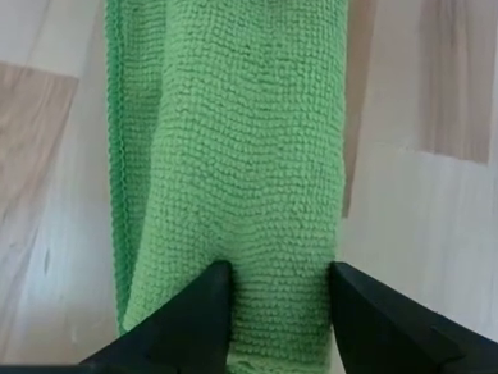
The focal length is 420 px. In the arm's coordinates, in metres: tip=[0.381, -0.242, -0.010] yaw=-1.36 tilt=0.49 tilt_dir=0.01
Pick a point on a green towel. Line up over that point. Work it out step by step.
Green towel: pixel (228, 44)
Where the gripper would land: (274, 283)
Gap right in the image ≈ -0.014 m
Gap up in the image ≈ 0.059 m
Image right, in the arm's axes = (cos(yaw), sin(yaw)) = (cos(-1.36), sin(-1.36)) = (0.209, -0.978)
Image up, in the arm's axes = (-sin(yaw), cos(yaw)) = (0.978, 0.209)
Move = gap right × image right + gap up × image up = -0.014 × (0.209, -0.978) + 0.059 × (0.978, 0.209) = (0.055, 0.026) m
New position = tip + move = (0.381, -0.242) + (0.055, 0.026) = (0.436, -0.216) m
Length of the move = √(0.055² + 0.026²) = 0.061 m
Lined up already (within 0.02 m)? 0.061 ≥ 0.02, so no
